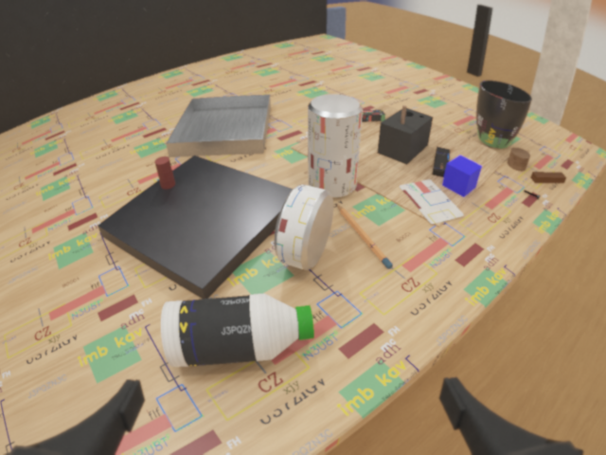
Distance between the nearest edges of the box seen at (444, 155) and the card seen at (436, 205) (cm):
1.5 cm
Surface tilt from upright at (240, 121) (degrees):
90°
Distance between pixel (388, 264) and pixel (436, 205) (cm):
13.8 cm
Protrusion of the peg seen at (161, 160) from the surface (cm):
4.0 cm
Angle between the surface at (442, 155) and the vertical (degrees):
90°
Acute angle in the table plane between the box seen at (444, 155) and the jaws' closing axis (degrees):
68°
